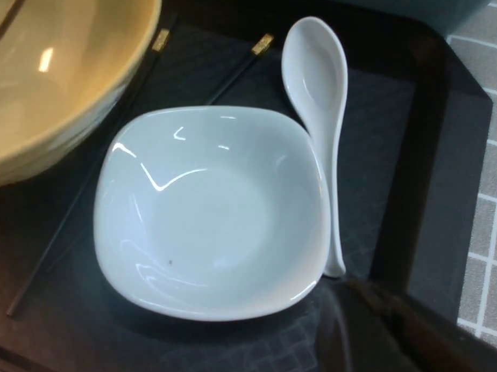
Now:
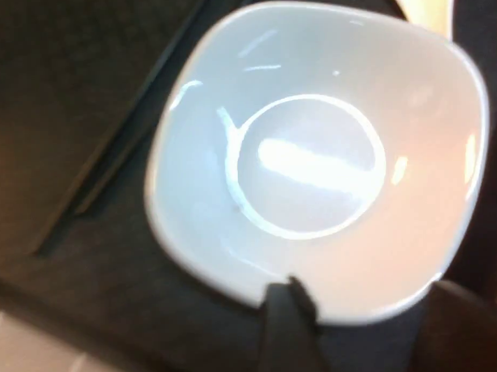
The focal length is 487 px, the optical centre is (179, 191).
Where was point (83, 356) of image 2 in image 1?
out of view
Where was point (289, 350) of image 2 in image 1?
on the gripper
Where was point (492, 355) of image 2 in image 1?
on the gripper
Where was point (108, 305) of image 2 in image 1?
[84, 357]
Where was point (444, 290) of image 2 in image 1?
on the gripper
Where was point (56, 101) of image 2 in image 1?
[47, 187]
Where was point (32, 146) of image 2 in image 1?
[23, 222]
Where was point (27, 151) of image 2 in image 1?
[18, 225]
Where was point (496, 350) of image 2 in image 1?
on the gripper
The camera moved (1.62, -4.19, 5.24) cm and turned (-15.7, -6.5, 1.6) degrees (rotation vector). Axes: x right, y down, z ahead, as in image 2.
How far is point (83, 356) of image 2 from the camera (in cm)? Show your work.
In image 1: out of view, so can't triangulate
Estimated depth ≈ 24.7 cm
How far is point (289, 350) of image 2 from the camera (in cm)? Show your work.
In image 1: it moves with the camera, so can't triangulate
Estimated depth ≈ 8.5 cm
